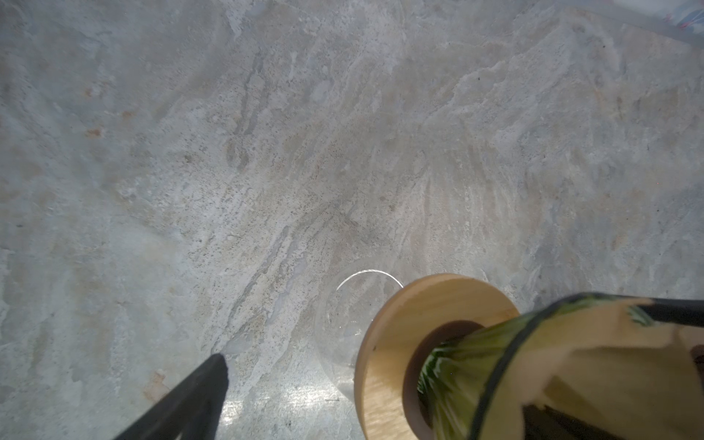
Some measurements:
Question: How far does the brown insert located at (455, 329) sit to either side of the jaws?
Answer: right: 5.5 cm

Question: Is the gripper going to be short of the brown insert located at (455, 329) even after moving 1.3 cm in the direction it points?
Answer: yes

